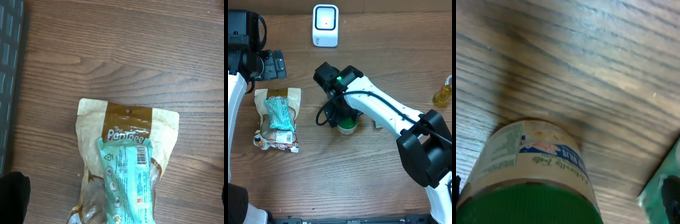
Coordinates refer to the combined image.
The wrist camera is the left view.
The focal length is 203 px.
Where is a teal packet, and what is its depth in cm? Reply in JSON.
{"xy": [129, 180], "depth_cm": 26.4}
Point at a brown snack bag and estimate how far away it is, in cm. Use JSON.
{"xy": [129, 124], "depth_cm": 29.2}
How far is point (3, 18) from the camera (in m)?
0.232
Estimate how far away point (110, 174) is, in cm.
25.3
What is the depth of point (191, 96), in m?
0.314
